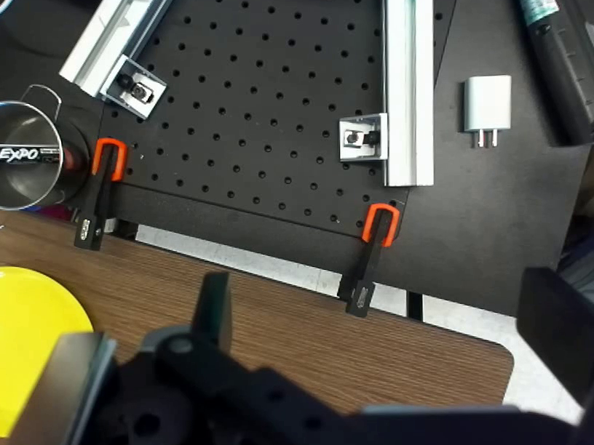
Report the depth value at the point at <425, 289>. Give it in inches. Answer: 20.5in
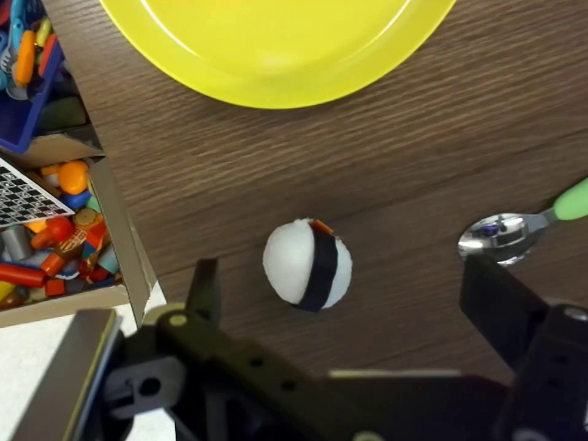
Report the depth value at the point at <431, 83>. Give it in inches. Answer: 9.1in
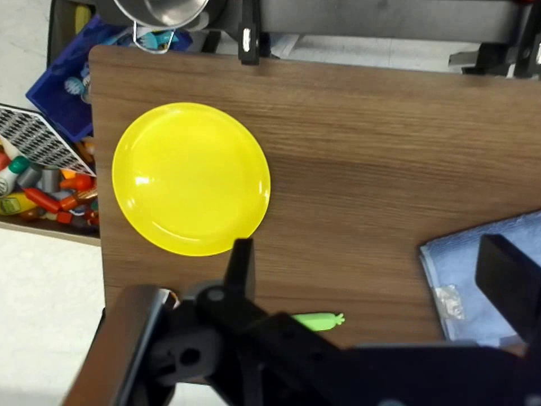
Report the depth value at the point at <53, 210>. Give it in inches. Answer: 45.3in
